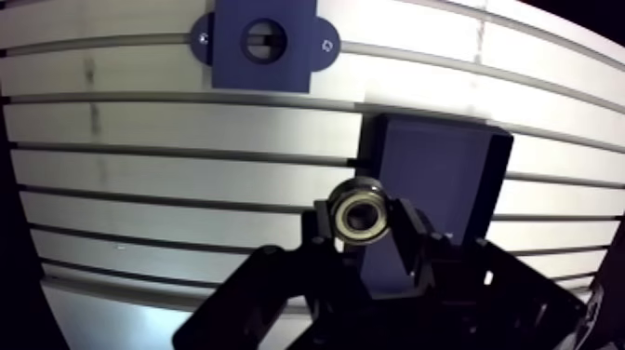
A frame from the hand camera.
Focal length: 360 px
Prompt: Which sits in front relative to the camera, the bearing seen at x=361, y=213 or the tray seen at x=438, y=168?
Response: bearing

Prompt: Which sits in front relative to the camera, the tabletop seen at x=167, y=177 or the housing seen at x=263, y=43?
Response: housing

Prompt: Which sits in front relative to the camera, the surface at x=369, y=221 or the surface at x=73, y=210?
Response: surface at x=369, y=221

Prompt: Which sits in front relative to the camera, the surface at x=76, y=156 or the surface at x=92, y=25?
Response: surface at x=92, y=25

